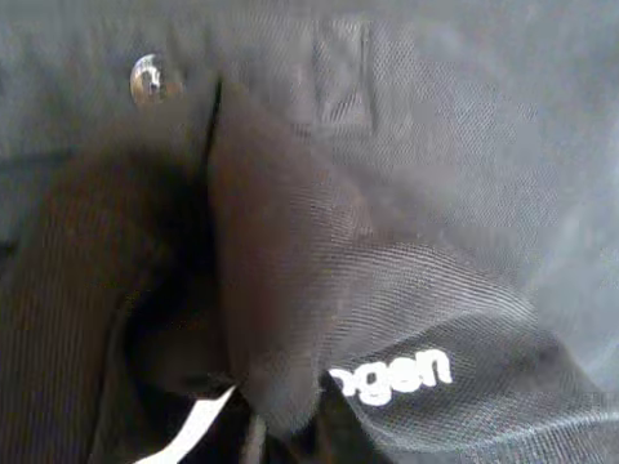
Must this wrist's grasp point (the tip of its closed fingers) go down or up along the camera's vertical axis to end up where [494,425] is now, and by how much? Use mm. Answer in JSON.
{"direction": "down", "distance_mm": 20}

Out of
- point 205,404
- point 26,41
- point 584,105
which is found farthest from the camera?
point 584,105

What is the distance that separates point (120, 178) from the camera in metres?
0.098

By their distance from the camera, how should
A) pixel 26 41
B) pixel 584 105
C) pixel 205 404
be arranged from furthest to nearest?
pixel 584 105, pixel 205 404, pixel 26 41

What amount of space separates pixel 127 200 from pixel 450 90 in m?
0.093

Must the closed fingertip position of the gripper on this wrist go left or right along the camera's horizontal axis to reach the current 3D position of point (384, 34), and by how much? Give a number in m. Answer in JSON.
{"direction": "right", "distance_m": 0.025}

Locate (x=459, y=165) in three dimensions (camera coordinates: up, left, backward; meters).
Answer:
(0.020, -0.044, -0.126)

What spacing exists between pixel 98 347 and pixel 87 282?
0.015 m

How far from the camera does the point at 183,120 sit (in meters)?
0.101

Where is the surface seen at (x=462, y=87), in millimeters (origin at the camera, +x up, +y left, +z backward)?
(42, -44, -122)

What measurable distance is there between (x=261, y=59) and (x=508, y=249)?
9.5 cm

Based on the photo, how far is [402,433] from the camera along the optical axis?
115 millimetres

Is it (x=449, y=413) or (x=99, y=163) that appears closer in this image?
(x=99, y=163)

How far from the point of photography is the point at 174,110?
0.326 ft

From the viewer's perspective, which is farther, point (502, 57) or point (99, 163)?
point (502, 57)

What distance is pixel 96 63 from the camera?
9.3 centimetres

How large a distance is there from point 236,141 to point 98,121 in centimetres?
3.2

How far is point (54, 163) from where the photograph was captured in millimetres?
93

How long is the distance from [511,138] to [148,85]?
0.105m

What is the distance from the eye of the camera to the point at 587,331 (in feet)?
0.498

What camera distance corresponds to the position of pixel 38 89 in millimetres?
90

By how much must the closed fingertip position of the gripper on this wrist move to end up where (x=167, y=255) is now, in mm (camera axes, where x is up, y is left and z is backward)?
(28, 30, -7)

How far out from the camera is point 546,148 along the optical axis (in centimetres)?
13.5

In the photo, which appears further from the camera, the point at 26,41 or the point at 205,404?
the point at 205,404

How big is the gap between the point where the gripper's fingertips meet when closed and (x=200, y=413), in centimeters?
3.2

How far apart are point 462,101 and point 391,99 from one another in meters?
0.023

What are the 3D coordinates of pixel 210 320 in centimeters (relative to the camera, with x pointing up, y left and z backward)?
(-2.2, 2.5, -10.5)
